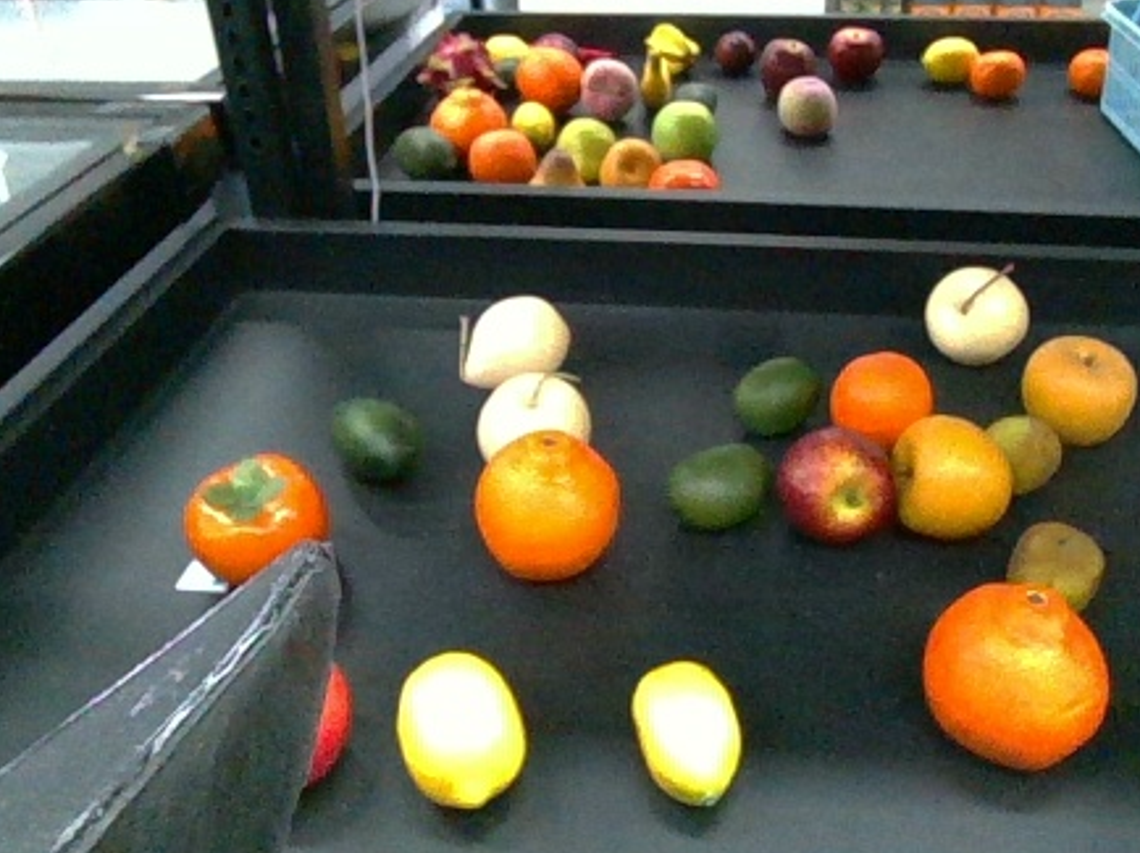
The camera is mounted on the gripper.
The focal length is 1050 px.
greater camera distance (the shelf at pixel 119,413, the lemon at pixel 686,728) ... shelf
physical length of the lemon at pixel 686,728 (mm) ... 80
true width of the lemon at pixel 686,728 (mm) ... 57
